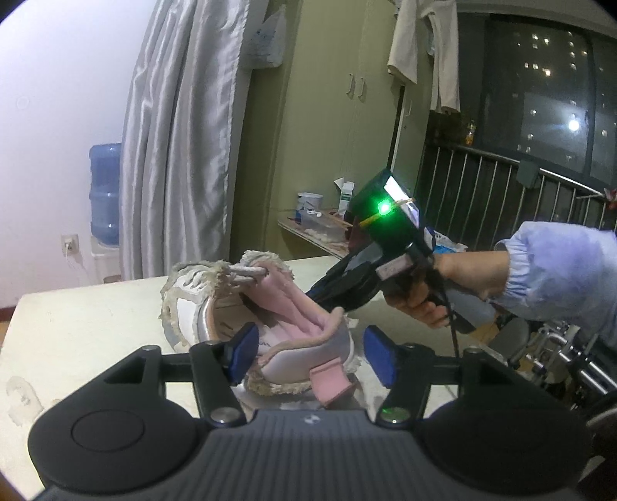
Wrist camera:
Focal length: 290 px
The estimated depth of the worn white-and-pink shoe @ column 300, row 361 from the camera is 5.6 in.
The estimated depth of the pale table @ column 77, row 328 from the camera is 9.4 in.
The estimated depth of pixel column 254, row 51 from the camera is 34.1 in.
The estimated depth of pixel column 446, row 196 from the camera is 74.3 in.
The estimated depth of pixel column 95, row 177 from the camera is 31.4 in.
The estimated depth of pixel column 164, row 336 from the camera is 10.7 in.
